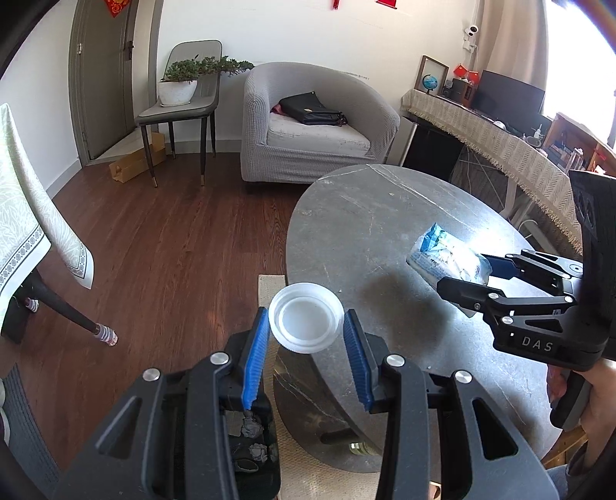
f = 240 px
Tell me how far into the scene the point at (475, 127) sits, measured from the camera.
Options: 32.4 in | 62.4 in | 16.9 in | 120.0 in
32.4 in

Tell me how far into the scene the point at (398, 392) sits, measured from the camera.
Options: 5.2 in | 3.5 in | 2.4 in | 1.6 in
2.4 in

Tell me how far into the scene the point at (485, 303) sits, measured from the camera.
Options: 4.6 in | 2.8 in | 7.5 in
4.6 in

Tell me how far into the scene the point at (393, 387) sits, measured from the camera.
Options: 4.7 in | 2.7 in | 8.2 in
2.7 in

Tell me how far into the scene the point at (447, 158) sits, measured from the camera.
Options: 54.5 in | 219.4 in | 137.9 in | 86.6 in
54.5 in

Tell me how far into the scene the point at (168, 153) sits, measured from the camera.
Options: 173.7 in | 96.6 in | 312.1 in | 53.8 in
53.8 in

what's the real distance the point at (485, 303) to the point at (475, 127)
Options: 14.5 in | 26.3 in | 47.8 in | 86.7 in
47.8 in

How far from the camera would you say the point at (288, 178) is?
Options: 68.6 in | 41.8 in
41.8 in

